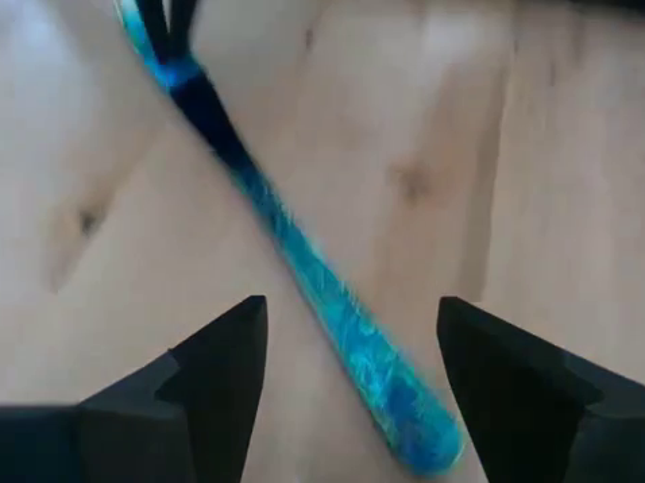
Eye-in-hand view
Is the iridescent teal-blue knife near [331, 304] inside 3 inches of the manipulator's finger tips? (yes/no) yes
